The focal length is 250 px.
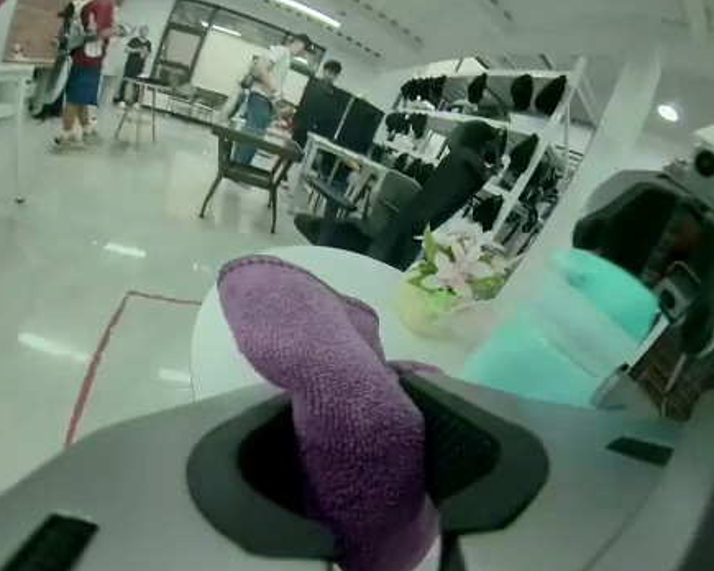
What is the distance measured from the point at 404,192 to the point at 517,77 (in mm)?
1089

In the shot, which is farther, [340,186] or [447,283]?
[340,186]

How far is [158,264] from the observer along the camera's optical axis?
1.060 metres

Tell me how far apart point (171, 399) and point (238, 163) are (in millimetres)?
1746

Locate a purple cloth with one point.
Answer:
(329, 394)

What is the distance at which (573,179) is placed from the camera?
3.915ft

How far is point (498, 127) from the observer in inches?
49.57

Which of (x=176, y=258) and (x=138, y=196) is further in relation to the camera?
(x=138, y=196)

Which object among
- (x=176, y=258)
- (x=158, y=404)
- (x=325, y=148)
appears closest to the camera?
(x=158, y=404)

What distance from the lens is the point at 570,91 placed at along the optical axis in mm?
846

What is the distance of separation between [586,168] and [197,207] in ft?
8.941

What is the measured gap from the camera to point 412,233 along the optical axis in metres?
0.960

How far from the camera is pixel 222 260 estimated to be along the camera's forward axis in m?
1.328

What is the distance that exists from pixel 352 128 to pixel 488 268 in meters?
2.189

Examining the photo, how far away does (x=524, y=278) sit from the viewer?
1.521m

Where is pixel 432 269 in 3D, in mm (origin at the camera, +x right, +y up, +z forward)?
(107, 21, 343)

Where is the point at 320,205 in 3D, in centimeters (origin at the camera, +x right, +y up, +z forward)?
(-38.1, 82.5, 247.6)

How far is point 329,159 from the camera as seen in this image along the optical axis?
7.621 feet

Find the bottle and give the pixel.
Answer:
[565,325]
